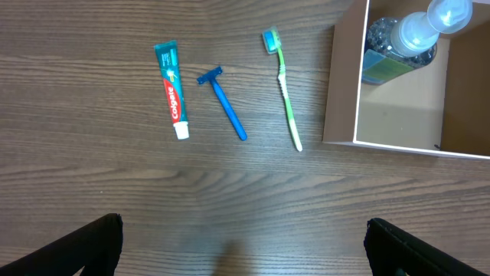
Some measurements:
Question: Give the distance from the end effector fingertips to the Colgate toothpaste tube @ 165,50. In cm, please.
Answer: 33.8 cm

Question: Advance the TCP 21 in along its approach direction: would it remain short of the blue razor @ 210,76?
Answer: nope

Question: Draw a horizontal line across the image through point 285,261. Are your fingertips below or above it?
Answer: above

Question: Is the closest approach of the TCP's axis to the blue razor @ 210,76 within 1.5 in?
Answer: nope

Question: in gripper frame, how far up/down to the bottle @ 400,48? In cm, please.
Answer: up 4.2 cm

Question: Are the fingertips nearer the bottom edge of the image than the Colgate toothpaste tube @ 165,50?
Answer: yep

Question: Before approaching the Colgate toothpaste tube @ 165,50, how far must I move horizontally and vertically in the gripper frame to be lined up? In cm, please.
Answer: left 11.8 cm, up 2.8 cm

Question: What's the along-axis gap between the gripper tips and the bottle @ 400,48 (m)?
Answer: 0.208 m

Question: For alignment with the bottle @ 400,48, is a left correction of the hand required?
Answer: nope

